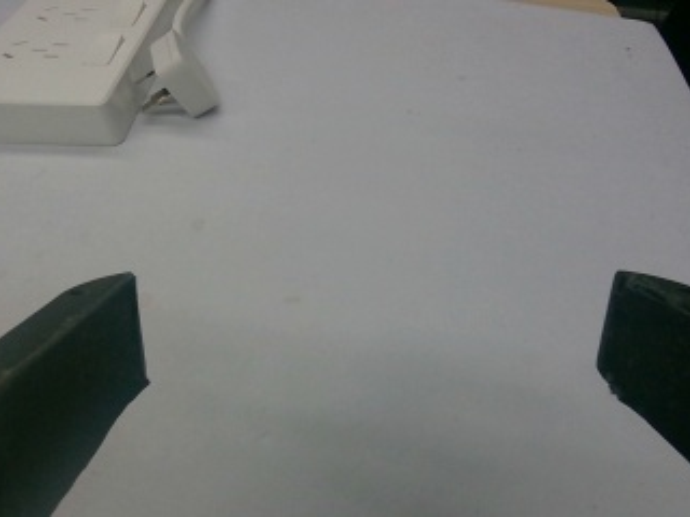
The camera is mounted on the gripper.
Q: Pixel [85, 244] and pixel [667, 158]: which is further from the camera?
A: pixel [667, 158]
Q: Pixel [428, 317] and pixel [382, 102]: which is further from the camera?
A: pixel [382, 102]
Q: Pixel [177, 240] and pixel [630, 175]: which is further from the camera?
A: pixel [630, 175]
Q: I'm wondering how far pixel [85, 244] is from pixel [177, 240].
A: ~39 mm
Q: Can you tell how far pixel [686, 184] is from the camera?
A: ~233 mm
